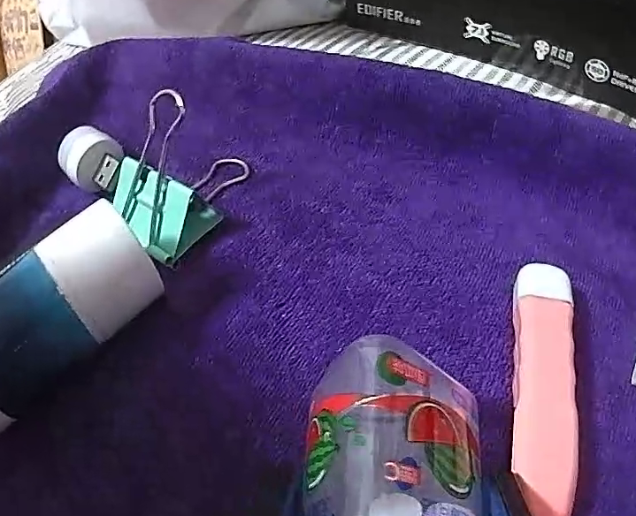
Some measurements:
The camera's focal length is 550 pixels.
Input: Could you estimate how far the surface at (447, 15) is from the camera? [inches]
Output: 10.0 in
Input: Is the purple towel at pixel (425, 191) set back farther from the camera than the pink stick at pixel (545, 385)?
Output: Yes
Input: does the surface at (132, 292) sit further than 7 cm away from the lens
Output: Yes
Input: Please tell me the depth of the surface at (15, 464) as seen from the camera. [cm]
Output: 13.3 cm
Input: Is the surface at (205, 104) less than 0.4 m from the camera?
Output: Yes
